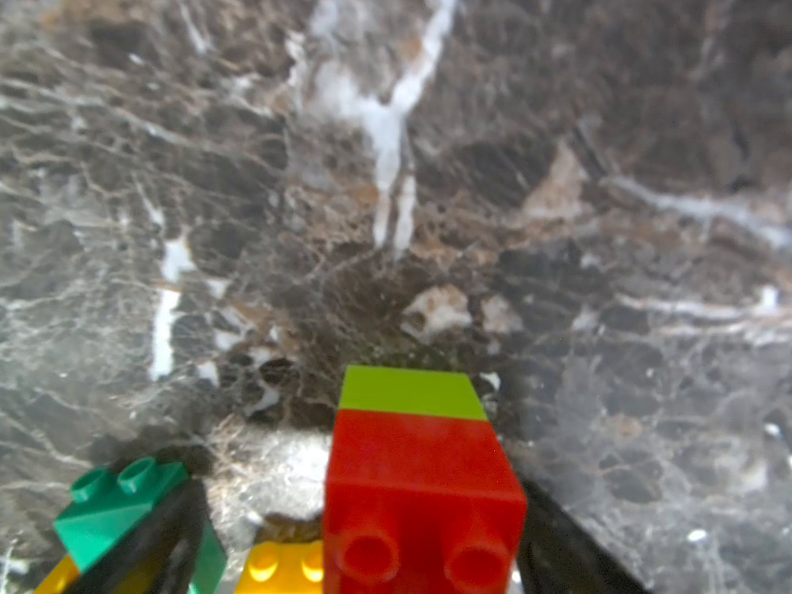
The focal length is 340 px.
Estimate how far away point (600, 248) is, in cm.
7.8
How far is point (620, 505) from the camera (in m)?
0.095
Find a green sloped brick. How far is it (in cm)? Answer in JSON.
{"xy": [111, 505], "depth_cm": 9.1}
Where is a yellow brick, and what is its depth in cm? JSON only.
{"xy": [283, 568], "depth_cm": 10.2}
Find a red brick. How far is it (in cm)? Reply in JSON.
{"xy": [419, 487], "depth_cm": 5.5}
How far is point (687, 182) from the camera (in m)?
0.073
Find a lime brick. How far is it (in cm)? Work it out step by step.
Pixel: (408, 392)
Endpoints: (343, 386), (478, 397)
Apparent span = sqrt((478 - 343)^2 + (397 - 386)^2) = 135 px
Actual span: about 3.1 cm
Distance from the camera = focal length * actual span / apparent span = 340 * 3.1 / 135 = 7.8 cm
